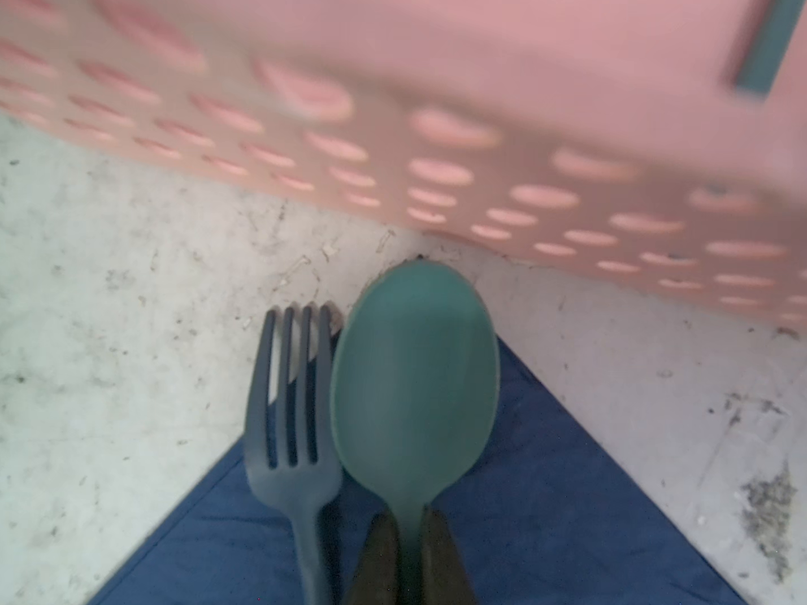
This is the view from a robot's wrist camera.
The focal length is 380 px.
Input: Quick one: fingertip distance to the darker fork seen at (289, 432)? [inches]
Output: 1.4 inches.
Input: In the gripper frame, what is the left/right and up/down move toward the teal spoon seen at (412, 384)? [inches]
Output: Right 0.1 inches, up 1.4 inches.
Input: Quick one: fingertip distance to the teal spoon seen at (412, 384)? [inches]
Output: 1.4 inches.
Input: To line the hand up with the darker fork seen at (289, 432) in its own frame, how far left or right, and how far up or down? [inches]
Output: Left 1.0 inches, up 0.9 inches.
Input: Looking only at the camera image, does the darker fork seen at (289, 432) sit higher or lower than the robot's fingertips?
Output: Higher.
